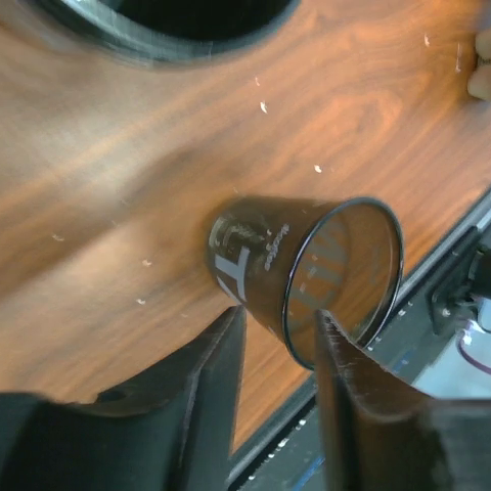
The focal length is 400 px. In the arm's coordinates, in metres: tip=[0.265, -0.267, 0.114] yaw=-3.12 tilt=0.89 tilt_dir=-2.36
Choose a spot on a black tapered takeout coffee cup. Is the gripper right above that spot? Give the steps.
Black tapered takeout coffee cup: at (289, 258)
Where the gripper would land: (157, 252)
Error right in the picture ≈ 0.019 m
Error up in the picture ≈ 0.014 m
Picture right, in the arm's axes = (cos(yaw), sin(yaw)) = (cos(-3.12), sin(-3.12)) = (-1.000, -0.022)
Picture up, in the arm's axes = (-sin(yaw), cos(yaw)) = (0.022, -1.000)
Move = error right × picture right + error up × picture up = 0.019 × (-1.000, -0.022) + 0.014 × (0.022, -1.000) = (-0.019, -0.014) m
Target = tip + move = (0.265, -0.267) + (-0.019, -0.014) = (0.246, -0.281) m
Length of the move = √((-0.019)² + (-0.014)²) = 0.024 m
Lined up (within 0.02 m)? 0.024 ≥ 0.02, so no
